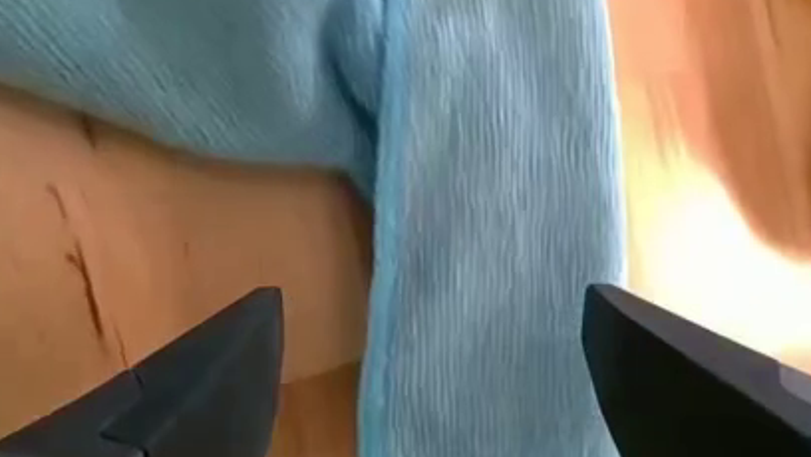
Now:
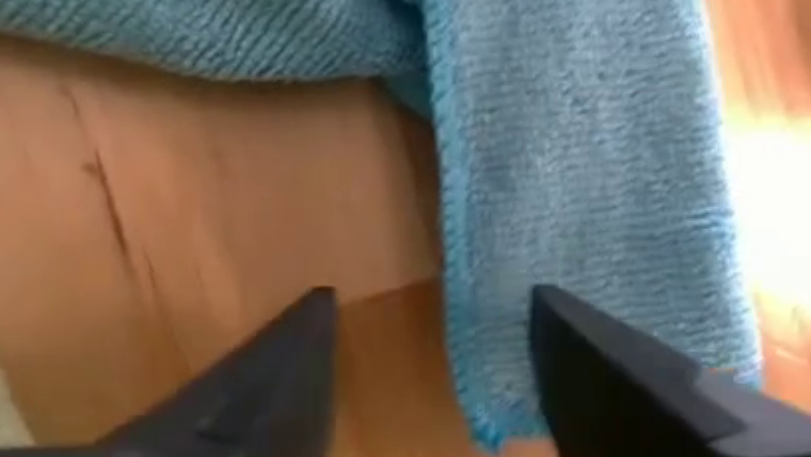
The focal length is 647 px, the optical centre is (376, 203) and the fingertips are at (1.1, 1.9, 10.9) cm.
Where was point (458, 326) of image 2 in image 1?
[370, 403]
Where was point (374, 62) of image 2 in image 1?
[334, 160]
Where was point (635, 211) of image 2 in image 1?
[535, 323]
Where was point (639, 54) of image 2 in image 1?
[556, 187]
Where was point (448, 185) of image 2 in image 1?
[378, 276]
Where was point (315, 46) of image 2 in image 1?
[285, 139]
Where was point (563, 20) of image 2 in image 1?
[496, 148]
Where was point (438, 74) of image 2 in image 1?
[383, 181]
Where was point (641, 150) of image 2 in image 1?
[547, 268]
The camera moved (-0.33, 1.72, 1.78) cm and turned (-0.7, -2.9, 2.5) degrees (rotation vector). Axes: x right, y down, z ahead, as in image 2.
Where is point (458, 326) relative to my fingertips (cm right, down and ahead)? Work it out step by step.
Same point in image 1: (370, 403)
Lens distortion: small
Corrected for the turn = (370, 403) rotated by (0.7, 2.9, -2.5) degrees = (411, 394)
Shift in y = 394 − 326 = 68 px
Pixels from centre = 394 − 203 = 191 px
Depth = (focal length × move down − pixels from centre × move ahead) ÷ shift = (647 × 1.72 − 191 × 1.78) ÷ 68 = (1112.84 − 339.98) ÷ 68 = 772.86 ÷ 68 = 11.4 cm
Right of the camera = (x − centre x) × depth ÷ focal length = (458 − 376) × 11.4 ÷ 647 = 1.4 cm
Down from the camera = (y − centre y) × depth ÷ focal length = (326 − 203) × 11.4 ÷ 647 = 2.2 cm
Offset = (right, down, depth) − fingertips = (1.4, 2.2, 11.4) − (1.1, 1.9, 10.9) = (0.3, 0.3, 0.5) cm
Between the fingers? yes
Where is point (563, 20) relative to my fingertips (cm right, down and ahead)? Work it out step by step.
Same point in image 1: (496, 148)
Lens distortion: small
Corrected for the turn = (496, 148) rotated by (0.7, 2.9, -2.5) degrees = (528, 133)
Shift in y = 133 − 20 = 113 px
Pixels from centre = 133 − 203 = -70 px
Depth = (focal length × move down − pixels from centre × move ahead) ÷ shift = (647 × 1.72 − (-70) × 1.78) ÷ 113 = (1112.84 − (-124.6)) ÷ 113 = 1237.44 ÷ 113 = 11.0 cm
Right of the camera = (x − centre x) × depth ÷ focal length = (563 − 376) × 11.0 ÷ 647 = 3.2 cm
Down from the camera = (y − centre y) × depth ÷ focal length = (20 − 203) × 11.0 ÷ 647 = -3.1 cm
Offset = (right, down, depth) − fingertips = (3.2, -3.1, 11.0) − (1.1, 1.9, 10.9) = (2.1, -5.0, 0.1) cm
Between the fingers? no
